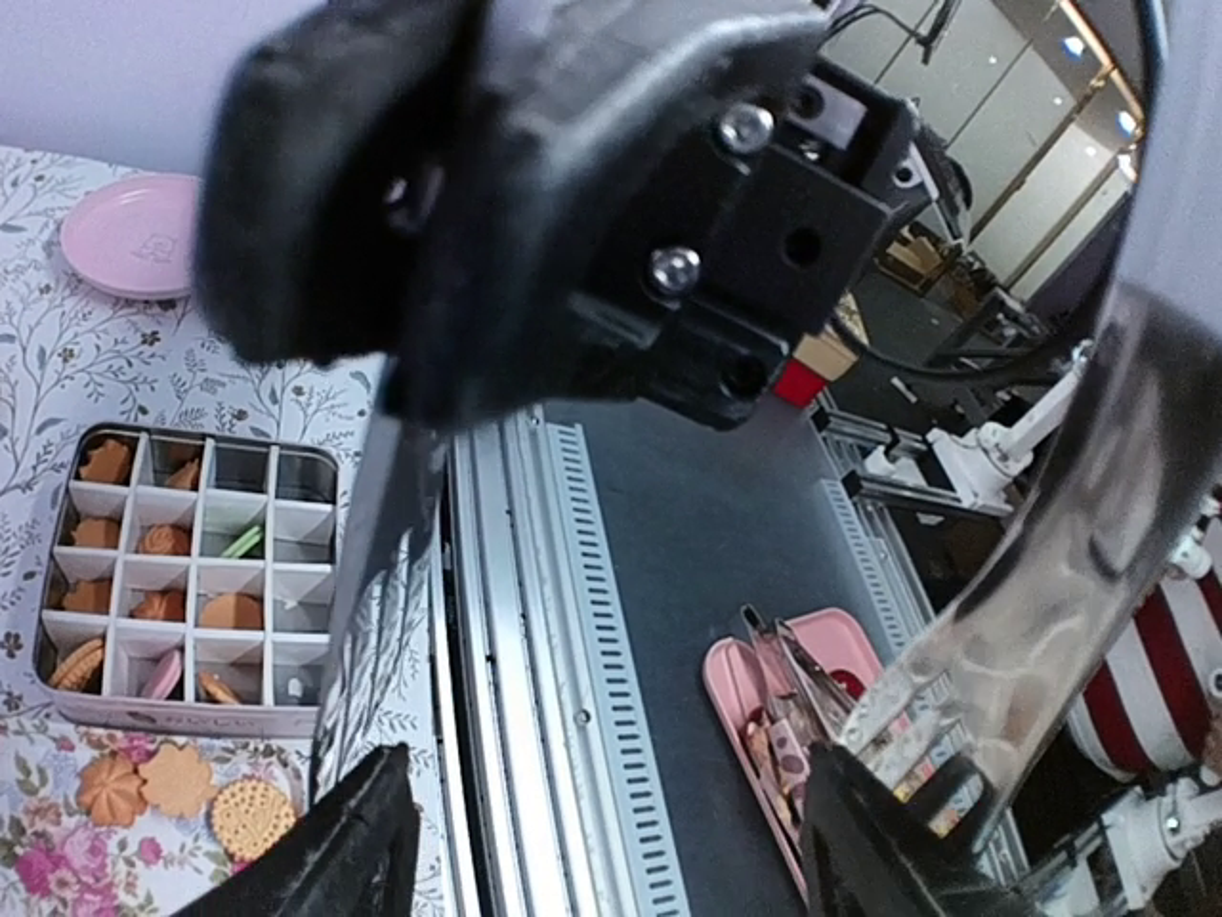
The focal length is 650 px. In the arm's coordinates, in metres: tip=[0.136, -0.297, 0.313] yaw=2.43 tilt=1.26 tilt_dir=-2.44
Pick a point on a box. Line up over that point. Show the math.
Box: pixel (281, 488)
Where the gripper would land: (359, 890)
Offset right in the image: about -0.106 m
Offset up in the image: about 0.232 m
Image right, in the arm's axes = (cos(yaw), sin(yaw)) = (cos(2.43), sin(2.43)) = (-0.757, 0.653)
Image up, in the arm's axes = (-sin(yaw), cos(yaw)) = (-0.653, -0.757)
Move = offset right * image right + offset up * image up = -0.106 * (-0.757, 0.653) + 0.232 * (-0.653, -0.757) = (-0.071, -0.245) m
Goal = tip + move = (0.136, -0.297) + (-0.071, -0.245) = (0.065, -0.542) m
Length of the move = sqrt((-0.071)^2 + (-0.245)^2) = 0.255 m
Lined up before moving (within 0.02 m)? 0.255 >= 0.02, so no
